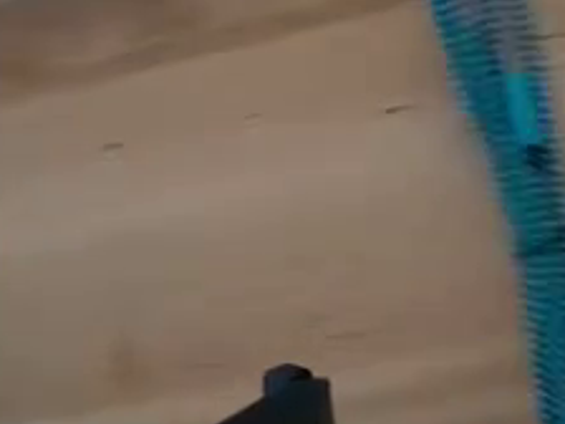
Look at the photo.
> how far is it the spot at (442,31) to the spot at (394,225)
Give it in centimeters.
~5.0 centimeters
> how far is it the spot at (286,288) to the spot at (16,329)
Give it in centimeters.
~7.9 centimeters
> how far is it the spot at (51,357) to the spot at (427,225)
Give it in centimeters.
~10.9 centimeters
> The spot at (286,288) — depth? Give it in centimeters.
Estimated at 21.3 centimeters.
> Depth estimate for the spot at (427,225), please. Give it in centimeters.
About 20.1 centimeters.
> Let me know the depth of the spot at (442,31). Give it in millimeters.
Its depth is about 204 millimeters.
